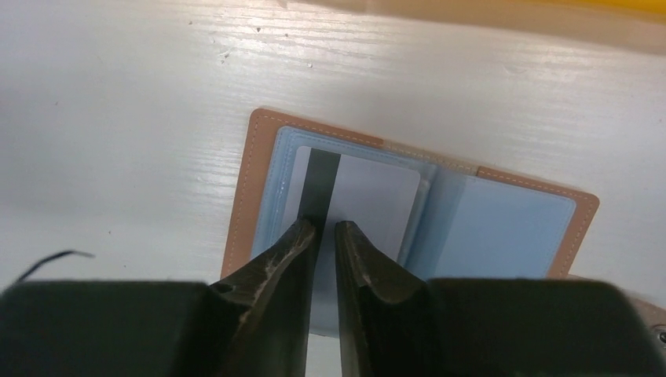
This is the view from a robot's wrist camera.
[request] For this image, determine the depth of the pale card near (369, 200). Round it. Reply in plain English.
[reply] 16 centimetres or so.
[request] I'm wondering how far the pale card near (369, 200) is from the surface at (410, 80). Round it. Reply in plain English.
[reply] Around 6 centimetres.
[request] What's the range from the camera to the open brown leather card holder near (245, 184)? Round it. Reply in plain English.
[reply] Looks like 16 centimetres.
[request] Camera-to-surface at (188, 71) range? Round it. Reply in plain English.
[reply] Somewhere near 14 centimetres.
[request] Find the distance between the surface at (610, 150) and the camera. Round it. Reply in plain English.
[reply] Close to 15 centimetres.
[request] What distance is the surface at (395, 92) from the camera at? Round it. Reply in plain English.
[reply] The surface at (395, 92) sits about 15 centimetres away.
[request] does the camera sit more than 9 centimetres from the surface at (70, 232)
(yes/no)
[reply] Yes.
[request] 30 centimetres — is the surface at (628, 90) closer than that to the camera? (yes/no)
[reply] Yes.
